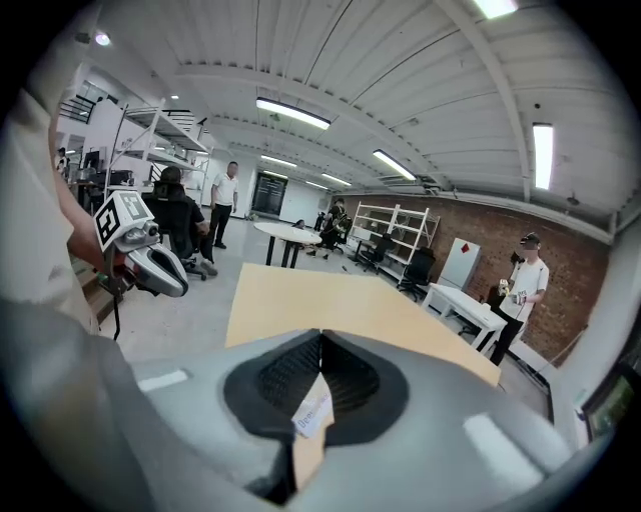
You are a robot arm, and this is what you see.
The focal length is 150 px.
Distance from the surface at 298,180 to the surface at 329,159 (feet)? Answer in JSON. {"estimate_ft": 4.4}
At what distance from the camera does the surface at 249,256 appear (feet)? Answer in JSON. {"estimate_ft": 9.3}
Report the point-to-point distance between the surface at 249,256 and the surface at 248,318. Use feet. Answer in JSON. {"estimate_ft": 8.8}
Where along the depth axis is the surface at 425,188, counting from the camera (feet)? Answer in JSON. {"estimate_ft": 10.8}
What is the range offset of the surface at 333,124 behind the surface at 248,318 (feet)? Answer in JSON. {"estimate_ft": 6.6}
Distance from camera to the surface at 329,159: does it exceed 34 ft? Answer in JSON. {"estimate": false}
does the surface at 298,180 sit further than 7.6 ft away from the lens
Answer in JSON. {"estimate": true}
